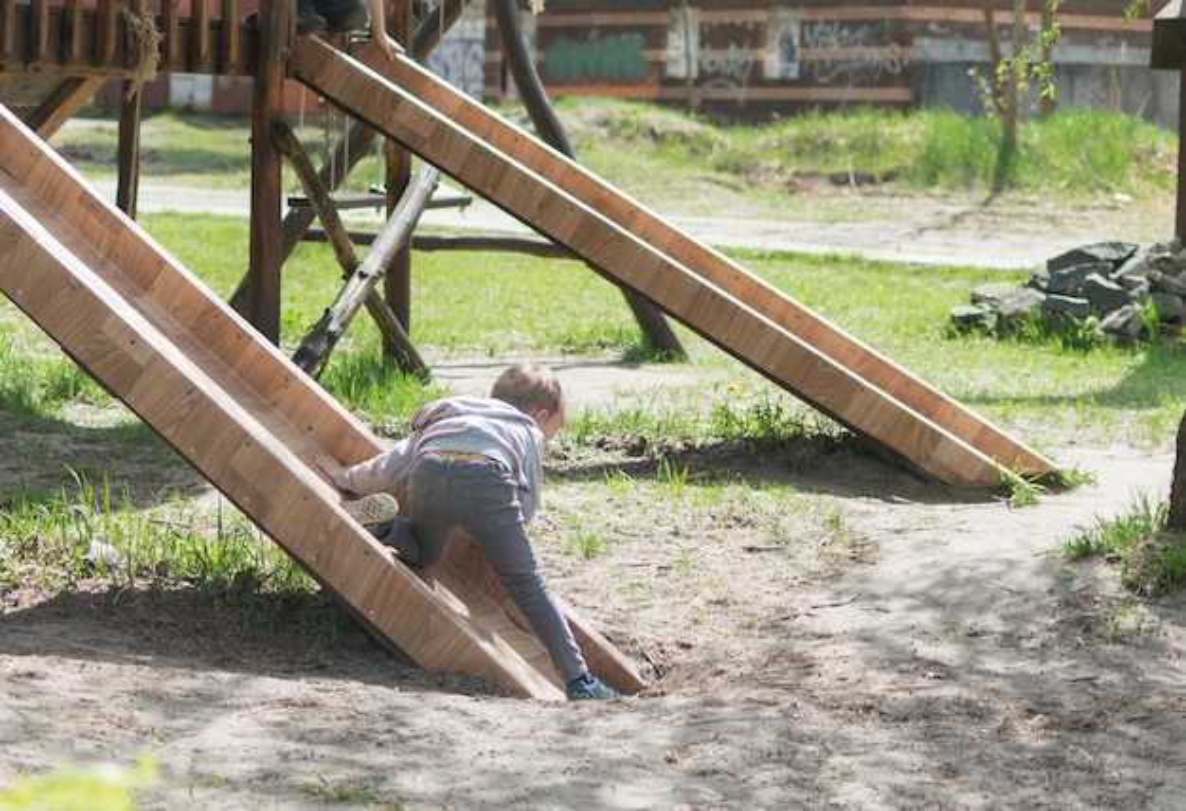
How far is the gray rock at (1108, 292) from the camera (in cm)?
1272.7
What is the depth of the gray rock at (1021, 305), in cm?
1280.5
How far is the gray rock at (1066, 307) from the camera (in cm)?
1260.9
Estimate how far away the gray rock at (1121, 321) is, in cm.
1237.5
